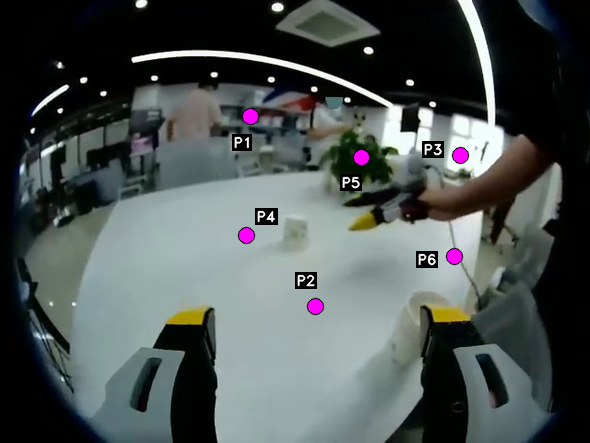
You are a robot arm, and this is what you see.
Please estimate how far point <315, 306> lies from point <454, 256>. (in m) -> 0.498 m
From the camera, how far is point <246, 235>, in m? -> 0.511 m
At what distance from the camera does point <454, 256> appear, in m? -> 0.516 m
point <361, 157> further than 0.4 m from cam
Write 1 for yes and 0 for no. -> 1
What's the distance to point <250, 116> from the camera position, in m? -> 4.395 m
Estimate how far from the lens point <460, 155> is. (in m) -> 3.729 m
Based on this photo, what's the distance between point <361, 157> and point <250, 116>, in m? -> 4.850 m
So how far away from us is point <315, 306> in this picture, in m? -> 0.323 m
